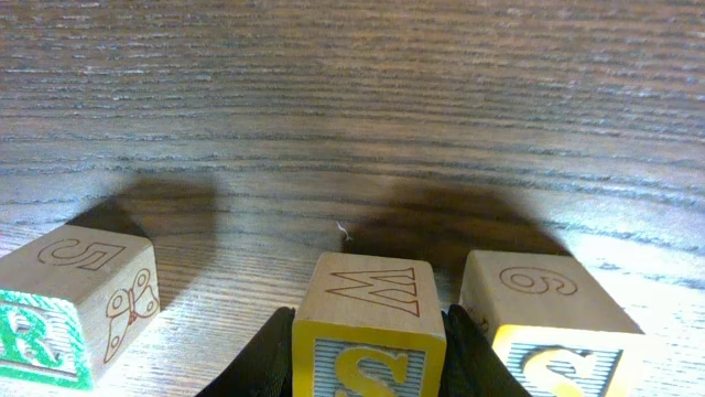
### Looking at the gripper, is the yellow-faced cube at (566, 340) off to its left or its right? Answer in a sentence.
With the gripper as reference, the yellow-faced cube at (566, 340) sits to the right.

### how far is the plain wooden cube at (368, 334) away from the gripper tips
Answer in a sentence.
The Euclidean distance from the gripper fingertips to the plain wooden cube at (368, 334) is 2.5 cm.

